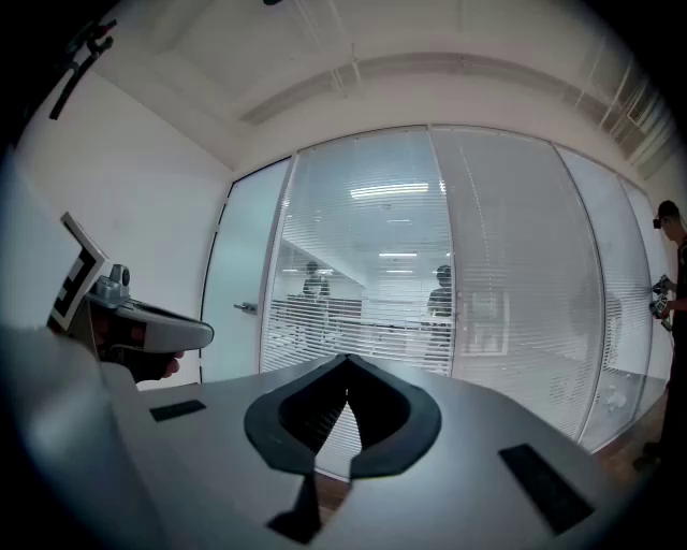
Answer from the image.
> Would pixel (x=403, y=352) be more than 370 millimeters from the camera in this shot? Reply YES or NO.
YES
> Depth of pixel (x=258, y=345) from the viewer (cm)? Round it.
The depth is 90 centimeters.
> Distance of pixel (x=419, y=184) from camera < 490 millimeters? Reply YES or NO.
NO
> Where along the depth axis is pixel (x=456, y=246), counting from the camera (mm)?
654 millimeters, roughly.
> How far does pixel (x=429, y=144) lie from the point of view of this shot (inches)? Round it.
31 inches, roughly.
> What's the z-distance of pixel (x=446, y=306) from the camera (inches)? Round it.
25 inches from the camera.
